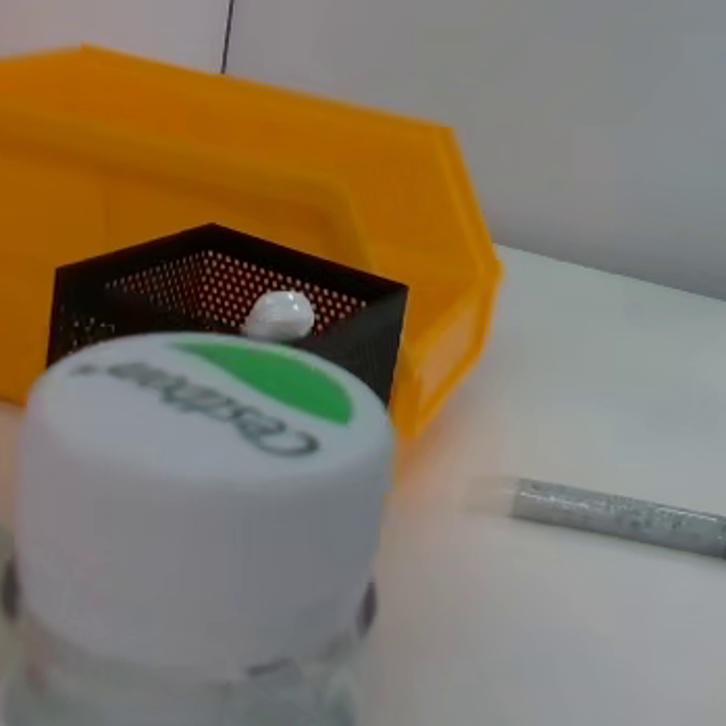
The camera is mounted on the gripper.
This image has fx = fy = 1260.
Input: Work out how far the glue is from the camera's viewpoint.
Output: The camera depth at the glue is 46.9 cm.
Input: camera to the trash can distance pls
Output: The camera is separated from the trash can by 45.1 cm.
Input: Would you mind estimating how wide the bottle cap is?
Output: The bottle cap is approximately 3.0 cm in width.
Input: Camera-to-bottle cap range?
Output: The bottle cap has a depth from the camera of 10.3 cm.
